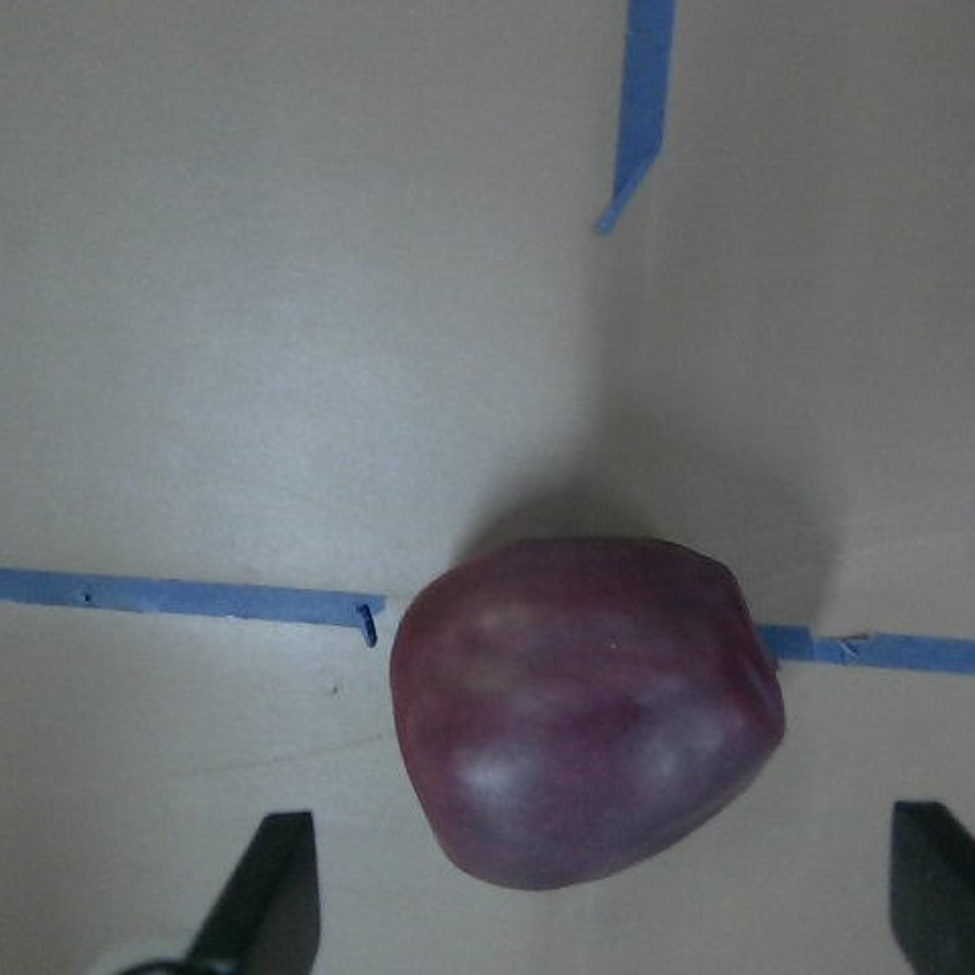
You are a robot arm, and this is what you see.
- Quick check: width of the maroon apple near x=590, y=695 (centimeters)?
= 8.1
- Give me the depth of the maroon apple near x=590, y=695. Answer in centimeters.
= 19.8
